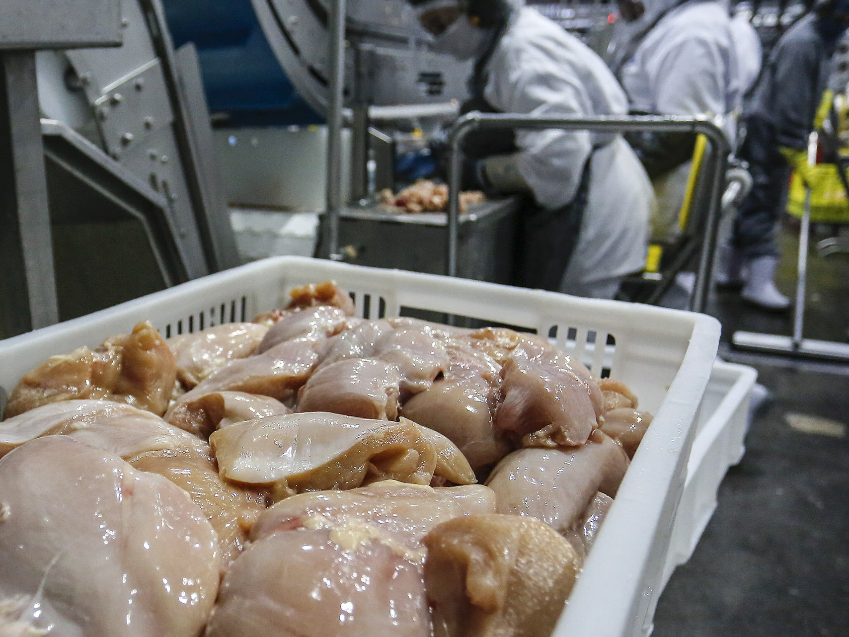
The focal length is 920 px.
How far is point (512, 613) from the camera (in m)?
0.501
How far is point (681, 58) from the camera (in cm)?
214.1
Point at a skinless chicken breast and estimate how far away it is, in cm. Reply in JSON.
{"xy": [87, 579], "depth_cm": 49.5}
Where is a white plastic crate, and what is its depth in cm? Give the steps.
Position in the image: (713, 452)
Endpoints: (676, 567), (740, 365)
Size in pixels = sqrt((740 - 676)^2 + (567 - 365)^2) = 212 px
Actual size ≈ 24.8 cm
Depth = focal length * actual size / size in pixels = 920 * 24.8 / 212 = 107.6 cm
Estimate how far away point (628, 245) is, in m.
1.785
